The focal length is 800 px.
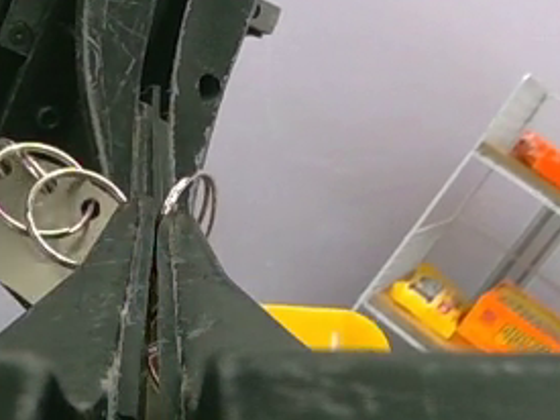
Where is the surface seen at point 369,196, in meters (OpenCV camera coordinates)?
(0.097, -0.016, 0.909)

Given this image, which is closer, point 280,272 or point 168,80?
point 168,80

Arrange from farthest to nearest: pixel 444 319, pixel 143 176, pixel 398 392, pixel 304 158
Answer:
pixel 304 158, pixel 444 319, pixel 143 176, pixel 398 392

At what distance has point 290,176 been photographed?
85.8 centimetres

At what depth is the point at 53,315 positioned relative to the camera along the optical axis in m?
0.09

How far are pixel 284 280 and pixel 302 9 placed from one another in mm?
317

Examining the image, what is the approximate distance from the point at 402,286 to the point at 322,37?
25.0 centimetres

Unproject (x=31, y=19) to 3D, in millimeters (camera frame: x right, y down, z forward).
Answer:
(-65, -50, 200)

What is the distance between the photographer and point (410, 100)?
0.86 metres

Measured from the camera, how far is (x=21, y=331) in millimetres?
87

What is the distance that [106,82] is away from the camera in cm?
18.2

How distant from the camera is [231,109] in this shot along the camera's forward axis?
794 mm

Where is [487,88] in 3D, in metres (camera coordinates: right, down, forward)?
(0.222, -0.132, 0.889)

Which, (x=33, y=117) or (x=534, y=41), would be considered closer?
(x=33, y=117)

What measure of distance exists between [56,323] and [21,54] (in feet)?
0.44

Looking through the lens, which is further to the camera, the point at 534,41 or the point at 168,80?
the point at 534,41

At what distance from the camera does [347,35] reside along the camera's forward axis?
798 mm

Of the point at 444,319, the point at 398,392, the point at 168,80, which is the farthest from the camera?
the point at 444,319

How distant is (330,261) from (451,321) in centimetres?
21.1

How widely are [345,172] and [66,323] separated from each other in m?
0.80

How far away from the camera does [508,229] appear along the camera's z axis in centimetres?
100.5

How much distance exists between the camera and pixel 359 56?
815 mm

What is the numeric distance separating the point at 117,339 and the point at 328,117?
76.3 cm
